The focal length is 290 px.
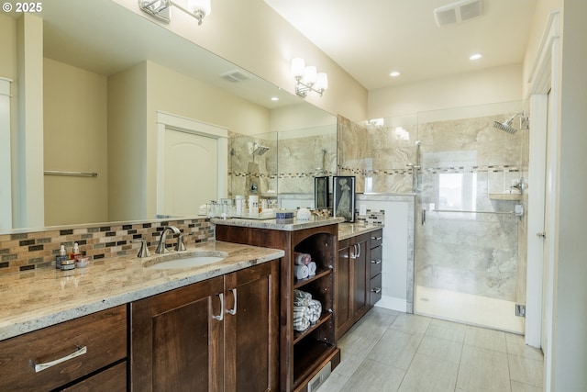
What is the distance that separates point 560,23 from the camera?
1.41m

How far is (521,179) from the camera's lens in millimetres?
2877

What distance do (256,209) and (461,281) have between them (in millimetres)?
2644

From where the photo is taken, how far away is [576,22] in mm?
1348

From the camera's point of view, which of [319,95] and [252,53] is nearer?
[252,53]

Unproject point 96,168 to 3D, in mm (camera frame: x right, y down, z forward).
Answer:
(-919, -129, 1357)

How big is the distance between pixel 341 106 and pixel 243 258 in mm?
2607

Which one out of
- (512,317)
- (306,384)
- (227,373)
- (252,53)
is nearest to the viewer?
(227,373)

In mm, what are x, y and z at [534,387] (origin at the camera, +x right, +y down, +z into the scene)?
(1508, 1201, 1820)

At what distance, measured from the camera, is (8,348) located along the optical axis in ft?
2.26

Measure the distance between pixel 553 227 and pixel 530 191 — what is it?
3.30 ft

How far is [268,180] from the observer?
2406 millimetres

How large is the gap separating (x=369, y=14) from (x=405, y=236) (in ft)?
6.91

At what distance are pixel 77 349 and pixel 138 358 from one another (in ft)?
0.67

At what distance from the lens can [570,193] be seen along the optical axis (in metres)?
1.35

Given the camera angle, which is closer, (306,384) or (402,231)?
(306,384)

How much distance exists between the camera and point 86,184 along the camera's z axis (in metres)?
1.33

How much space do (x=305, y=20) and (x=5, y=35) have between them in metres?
2.11

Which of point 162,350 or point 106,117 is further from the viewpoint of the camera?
point 106,117

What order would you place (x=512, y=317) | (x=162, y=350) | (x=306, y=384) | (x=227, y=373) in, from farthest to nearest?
(x=512, y=317) → (x=306, y=384) → (x=227, y=373) → (x=162, y=350)

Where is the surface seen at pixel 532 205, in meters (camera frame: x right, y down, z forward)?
(1.87, 0.07, 2.28)

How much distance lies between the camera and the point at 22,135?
114 centimetres

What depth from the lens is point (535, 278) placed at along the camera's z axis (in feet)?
7.54
